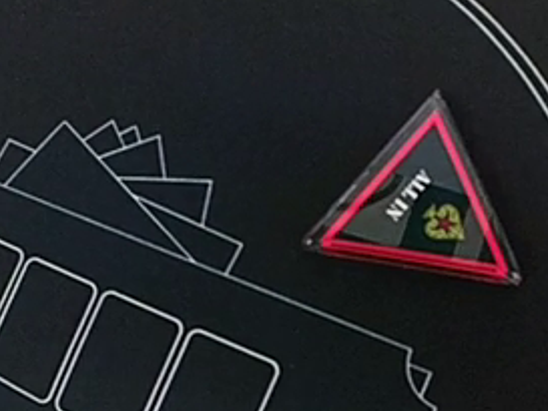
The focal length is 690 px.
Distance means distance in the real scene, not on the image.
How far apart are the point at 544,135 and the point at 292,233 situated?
9.3cm

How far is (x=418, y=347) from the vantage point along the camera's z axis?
20.8 cm

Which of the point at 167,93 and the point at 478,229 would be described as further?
the point at 167,93

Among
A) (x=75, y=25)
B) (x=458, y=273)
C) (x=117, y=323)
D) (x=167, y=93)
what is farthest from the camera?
(x=75, y=25)

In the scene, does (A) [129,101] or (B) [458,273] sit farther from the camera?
(A) [129,101]

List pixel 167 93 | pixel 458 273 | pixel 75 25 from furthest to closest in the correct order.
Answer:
1. pixel 75 25
2. pixel 167 93
3. pixel 458 273

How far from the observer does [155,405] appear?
218 millimetres

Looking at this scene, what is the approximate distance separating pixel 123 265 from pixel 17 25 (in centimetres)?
13.0

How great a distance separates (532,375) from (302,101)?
122mm

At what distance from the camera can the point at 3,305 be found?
24.3 centimetres

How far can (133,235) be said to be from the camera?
0.241 meters

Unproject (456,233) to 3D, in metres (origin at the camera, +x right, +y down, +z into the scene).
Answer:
(0.057, 0.008, 0.213)

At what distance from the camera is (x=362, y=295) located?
217mm

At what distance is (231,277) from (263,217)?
0.90 inches

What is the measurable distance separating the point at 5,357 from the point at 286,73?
14.5cm

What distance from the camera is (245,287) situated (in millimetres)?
226

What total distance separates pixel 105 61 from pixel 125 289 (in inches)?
3.76

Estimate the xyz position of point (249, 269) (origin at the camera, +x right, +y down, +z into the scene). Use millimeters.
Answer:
(-8, 21, 228)

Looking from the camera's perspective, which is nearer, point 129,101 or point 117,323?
point 117,323

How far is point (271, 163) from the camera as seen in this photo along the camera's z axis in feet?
0.785

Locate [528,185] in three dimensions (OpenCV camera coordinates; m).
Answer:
(0.084, -0.008, 0.218)

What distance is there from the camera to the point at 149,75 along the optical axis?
0.862 ft

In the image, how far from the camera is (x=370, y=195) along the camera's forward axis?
0.222 m
